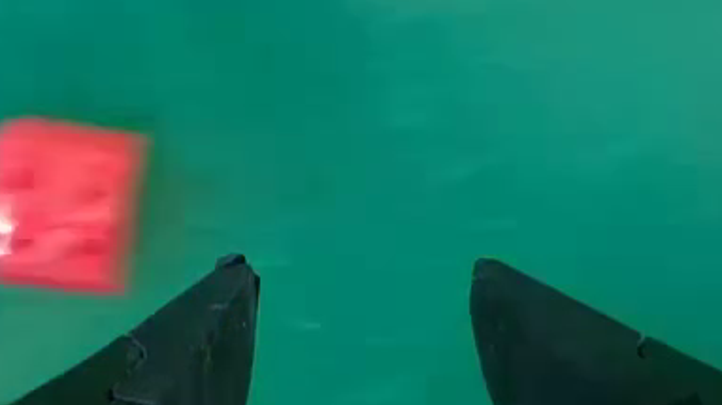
the small red block @ column 61, row 202/the spot at column 434, row 390 closer to camera	The small red block @ column 61, row 202
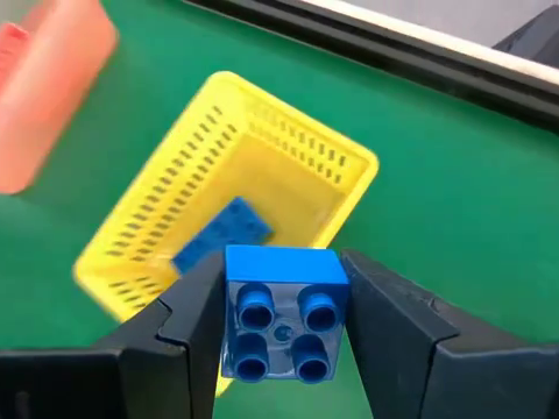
the blue block @ column 282, row 314/the yellow basket @ column 223, row 210 closer to camera	The blue block
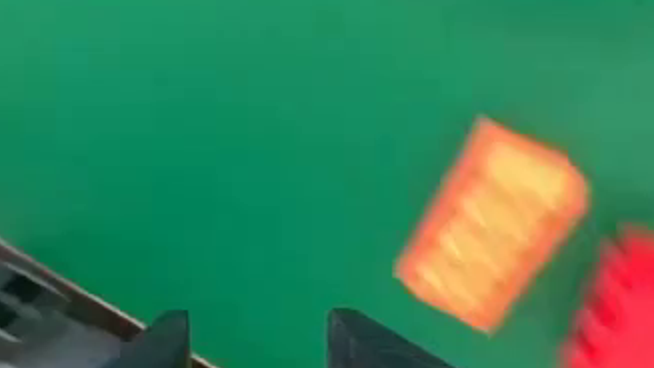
the spot at column 103, row 143/the orange block @ column 495, row 225 closer to camera	The orange block @ column 495, row 225
